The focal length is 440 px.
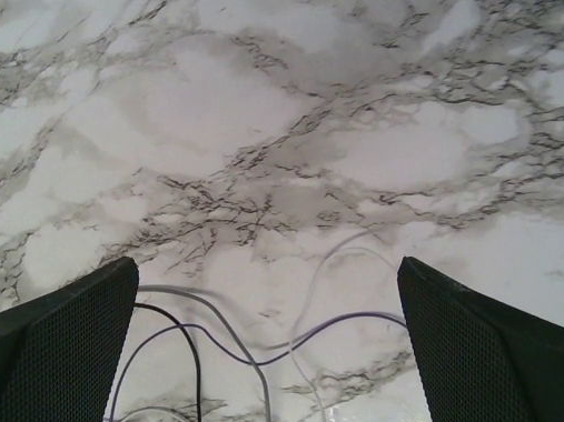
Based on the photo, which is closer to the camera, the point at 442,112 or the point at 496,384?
the point at 496,384

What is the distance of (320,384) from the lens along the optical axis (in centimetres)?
27.6

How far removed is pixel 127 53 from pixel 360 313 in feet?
0.77

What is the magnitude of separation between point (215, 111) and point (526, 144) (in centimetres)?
19.2

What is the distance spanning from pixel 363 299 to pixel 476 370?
0.18 meters

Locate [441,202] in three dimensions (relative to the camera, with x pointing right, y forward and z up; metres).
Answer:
(0.096, 0.265, 0.005)

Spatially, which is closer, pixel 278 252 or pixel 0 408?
pixel 0 408

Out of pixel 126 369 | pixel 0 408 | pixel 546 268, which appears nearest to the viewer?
pixel 0 408

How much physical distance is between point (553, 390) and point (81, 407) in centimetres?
10.2

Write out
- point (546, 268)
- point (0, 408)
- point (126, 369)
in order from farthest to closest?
point (126, 369) > point (546, 268) > point (0, 408)

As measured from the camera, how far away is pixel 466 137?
0.26 meters

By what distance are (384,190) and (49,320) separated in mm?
215

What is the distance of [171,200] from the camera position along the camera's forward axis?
0.29 meters

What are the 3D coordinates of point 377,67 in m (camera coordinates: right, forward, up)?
(0.059, 0.271, 0.089)

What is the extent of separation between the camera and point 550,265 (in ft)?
0.84

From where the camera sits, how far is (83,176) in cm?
30.3

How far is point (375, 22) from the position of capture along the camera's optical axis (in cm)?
27.1

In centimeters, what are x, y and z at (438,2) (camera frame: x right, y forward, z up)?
(9.5, 26.5, 12.6)

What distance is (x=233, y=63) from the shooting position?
0.937 ft

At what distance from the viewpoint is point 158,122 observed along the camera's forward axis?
11.57 inches

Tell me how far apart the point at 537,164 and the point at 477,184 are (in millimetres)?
35

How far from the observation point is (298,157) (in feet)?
0.92

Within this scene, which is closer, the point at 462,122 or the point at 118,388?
the point at 462,122
